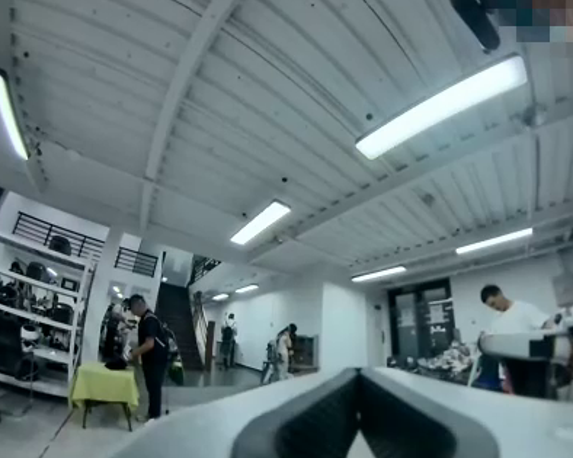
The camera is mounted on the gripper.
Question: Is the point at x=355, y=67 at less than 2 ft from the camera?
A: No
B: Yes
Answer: A

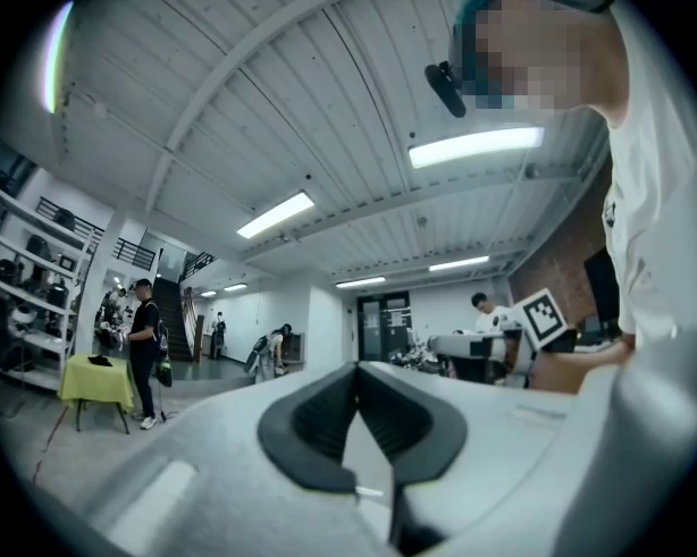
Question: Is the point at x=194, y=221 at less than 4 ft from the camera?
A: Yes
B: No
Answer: B

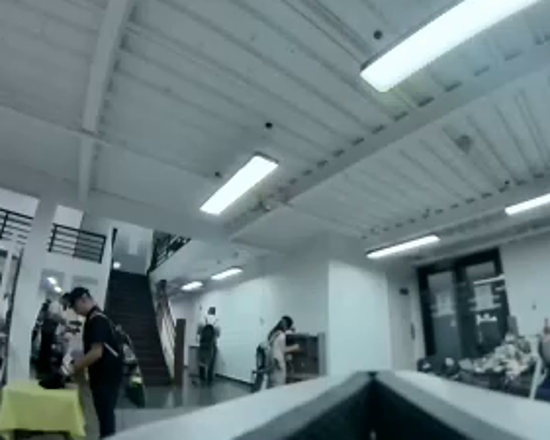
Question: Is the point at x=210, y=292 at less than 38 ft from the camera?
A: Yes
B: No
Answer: A

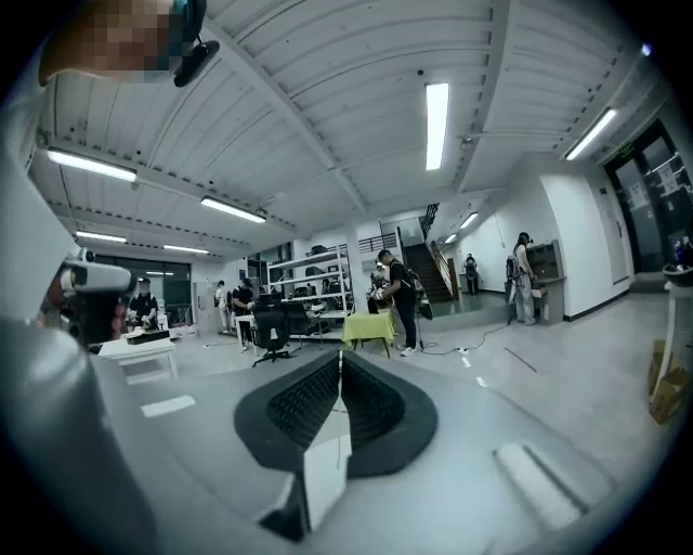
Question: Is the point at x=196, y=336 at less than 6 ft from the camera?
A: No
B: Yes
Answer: A

